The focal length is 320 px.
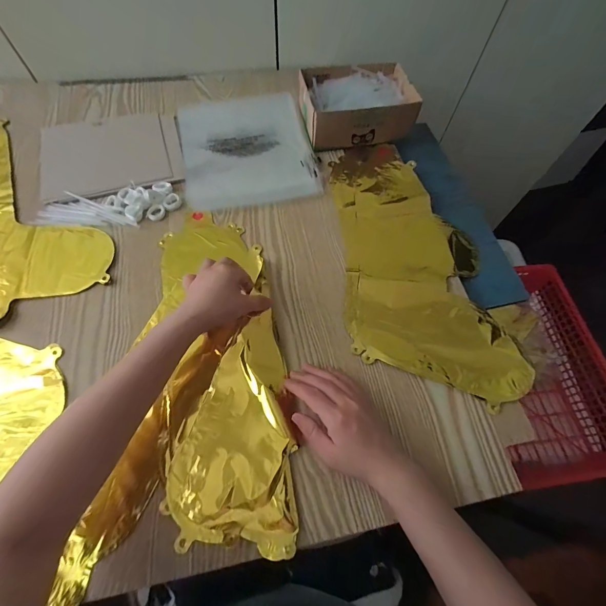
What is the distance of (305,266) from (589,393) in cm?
75.1

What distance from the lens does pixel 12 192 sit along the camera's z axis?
50.5cm

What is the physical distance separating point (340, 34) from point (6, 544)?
880 mm

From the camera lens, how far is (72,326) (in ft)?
1.358

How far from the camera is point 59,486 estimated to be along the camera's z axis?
0.815 ft

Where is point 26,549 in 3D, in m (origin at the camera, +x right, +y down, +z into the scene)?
(-0.192, 0.171, 0.225)

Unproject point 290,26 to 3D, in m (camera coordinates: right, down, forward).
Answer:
(-0.025, -0.547, 0.642)

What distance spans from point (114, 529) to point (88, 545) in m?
0.024

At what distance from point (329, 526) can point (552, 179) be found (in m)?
2.115

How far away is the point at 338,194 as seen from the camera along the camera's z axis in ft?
1.715

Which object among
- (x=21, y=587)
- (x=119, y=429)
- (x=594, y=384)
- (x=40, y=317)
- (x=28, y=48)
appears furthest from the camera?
(x=594, y=384)

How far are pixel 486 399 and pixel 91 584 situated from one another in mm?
448

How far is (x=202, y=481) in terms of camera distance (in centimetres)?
34.0

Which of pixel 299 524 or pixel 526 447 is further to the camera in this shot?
pixel 526 447

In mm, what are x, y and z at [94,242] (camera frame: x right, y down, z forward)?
(-302, -88, 469)

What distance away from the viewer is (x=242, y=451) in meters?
0.351

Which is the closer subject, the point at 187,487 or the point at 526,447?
the point at 187,487

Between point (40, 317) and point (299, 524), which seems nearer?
point (299, 524)

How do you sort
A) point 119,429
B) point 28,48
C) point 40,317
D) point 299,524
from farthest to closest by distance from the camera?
point 28,48 > point 40,317 > point 299,524 > point 119,429

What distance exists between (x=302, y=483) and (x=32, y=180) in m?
0.605

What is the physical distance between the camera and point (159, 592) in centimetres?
42.1

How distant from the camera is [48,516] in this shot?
0.240 metres

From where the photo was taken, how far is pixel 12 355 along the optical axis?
392 mm
